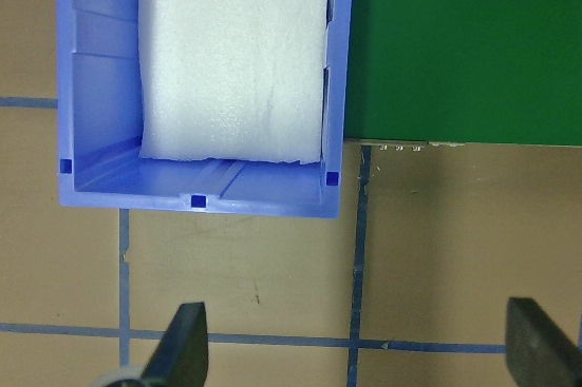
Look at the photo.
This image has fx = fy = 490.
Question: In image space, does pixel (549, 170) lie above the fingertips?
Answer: yes

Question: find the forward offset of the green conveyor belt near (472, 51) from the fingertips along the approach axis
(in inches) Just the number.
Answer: 10.1

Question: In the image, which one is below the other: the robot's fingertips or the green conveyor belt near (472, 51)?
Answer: the robot's fingertips

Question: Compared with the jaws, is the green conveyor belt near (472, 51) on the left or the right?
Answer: right

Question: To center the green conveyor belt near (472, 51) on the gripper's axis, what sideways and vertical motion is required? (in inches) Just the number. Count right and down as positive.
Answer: 4.5, -3.9

